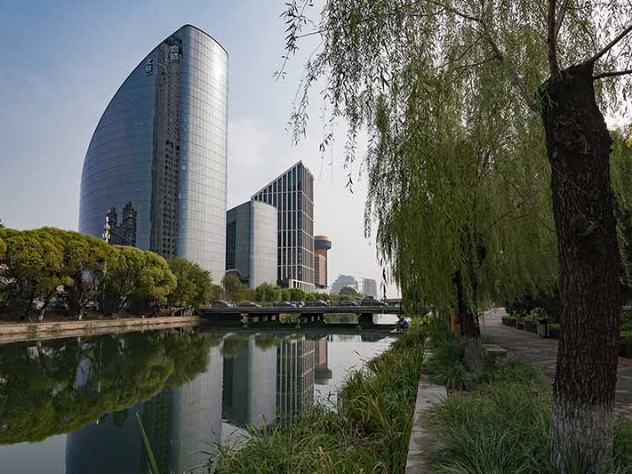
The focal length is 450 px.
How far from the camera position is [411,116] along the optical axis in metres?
4.18

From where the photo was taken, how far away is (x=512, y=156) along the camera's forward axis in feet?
20.9

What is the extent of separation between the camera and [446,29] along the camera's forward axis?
5039 millimetres

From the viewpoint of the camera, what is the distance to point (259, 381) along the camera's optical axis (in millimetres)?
16209

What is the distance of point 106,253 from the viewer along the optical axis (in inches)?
1557

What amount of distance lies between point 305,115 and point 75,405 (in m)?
11.9

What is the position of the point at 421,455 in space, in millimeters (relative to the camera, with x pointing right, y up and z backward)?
(1000, -2068, -4298)

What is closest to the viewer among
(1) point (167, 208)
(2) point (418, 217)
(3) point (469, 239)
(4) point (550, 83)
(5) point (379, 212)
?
(4) point (550, 83)

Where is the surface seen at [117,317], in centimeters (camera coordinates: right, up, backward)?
(-1981, -809, -4553)

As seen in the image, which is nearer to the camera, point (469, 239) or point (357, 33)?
point (357, 33)

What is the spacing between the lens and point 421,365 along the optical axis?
9.77 metres

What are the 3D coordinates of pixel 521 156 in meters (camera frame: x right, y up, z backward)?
(2.69, 1.06, -5.96)

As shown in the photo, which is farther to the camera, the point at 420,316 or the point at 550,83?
the point at 420,316

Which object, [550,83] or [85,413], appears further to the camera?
[85,413]

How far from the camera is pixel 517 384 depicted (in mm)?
6756

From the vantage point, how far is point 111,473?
7983mm

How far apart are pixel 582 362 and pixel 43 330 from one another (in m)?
35.9

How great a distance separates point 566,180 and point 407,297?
493 centimetres

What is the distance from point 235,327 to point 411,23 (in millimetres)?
48393

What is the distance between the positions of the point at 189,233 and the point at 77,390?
67.4 m

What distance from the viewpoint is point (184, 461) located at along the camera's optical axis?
27.7 feet

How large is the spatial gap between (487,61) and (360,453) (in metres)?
4.11

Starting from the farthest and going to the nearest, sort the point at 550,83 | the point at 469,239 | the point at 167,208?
the point at 167,208 → the point at 469,239 → the point at 550,83
